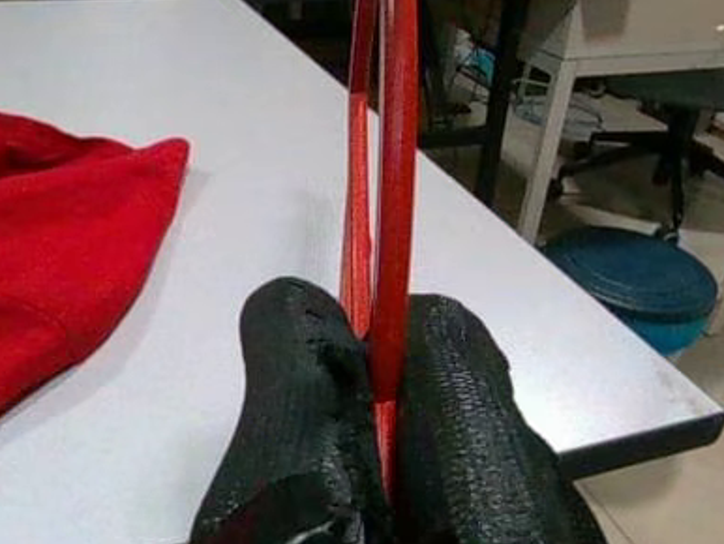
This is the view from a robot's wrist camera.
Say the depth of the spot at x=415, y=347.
3.2 in.

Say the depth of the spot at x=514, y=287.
14.4 in.

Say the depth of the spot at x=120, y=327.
11.9 in.

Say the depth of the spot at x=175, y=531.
8.7 in.

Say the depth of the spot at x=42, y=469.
9.2 in.

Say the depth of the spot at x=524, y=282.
14.6 in.

